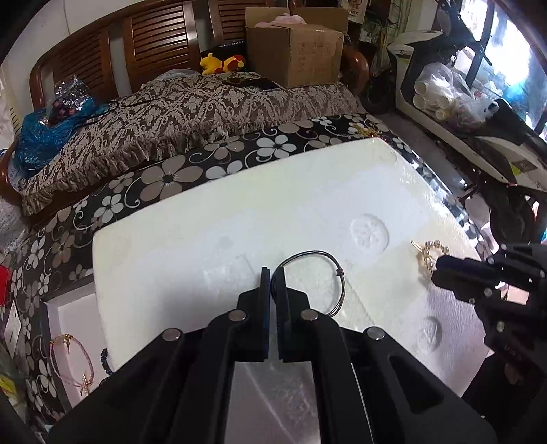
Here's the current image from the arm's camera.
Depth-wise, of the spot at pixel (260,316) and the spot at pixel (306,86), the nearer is the spot at pixel (260,316).
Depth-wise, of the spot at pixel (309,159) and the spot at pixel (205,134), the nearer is the spot at pixel (309,159).
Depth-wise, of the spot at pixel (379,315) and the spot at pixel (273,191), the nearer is the spot at pixel (379,315).
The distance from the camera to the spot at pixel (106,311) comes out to 0.109 m.
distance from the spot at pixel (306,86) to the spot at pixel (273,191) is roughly 0.786 m
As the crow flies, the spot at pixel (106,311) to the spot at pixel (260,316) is 0.121 m.
